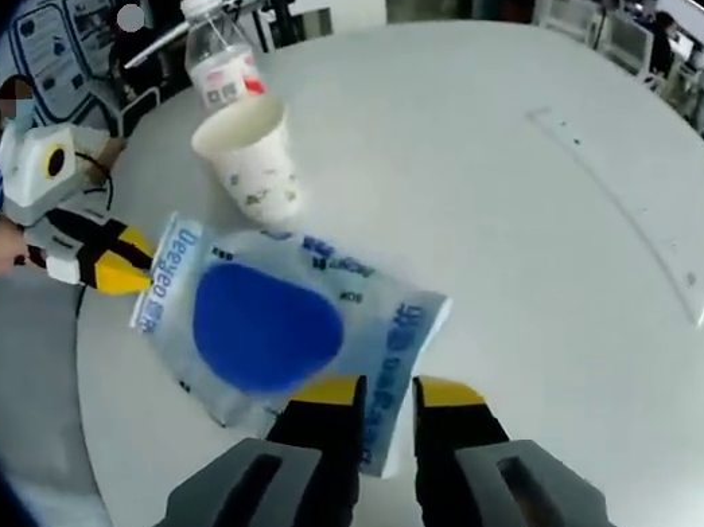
more remote of the spot at pixel (193, 268) and the spot at pixel (391, 55): The spot at pixel (391, 55)
the big round white table seen at (571, 233) camera depth: 0.172 m
the spot at pixel (260, 421) camera range: 0.136 m
the spot at pixel (384, 161) vs the spot at pixel (350, 234) nearer: The spot at pixel (350, 234)
the spot at pixel (272, 70) distance to camera: 0.392 m
spatial distance the spot at pixel (193, 268) to the big round white table seen at (571, 233): 0.294 m
the spot at pixel (203, 141) observed depth: 0.165 m
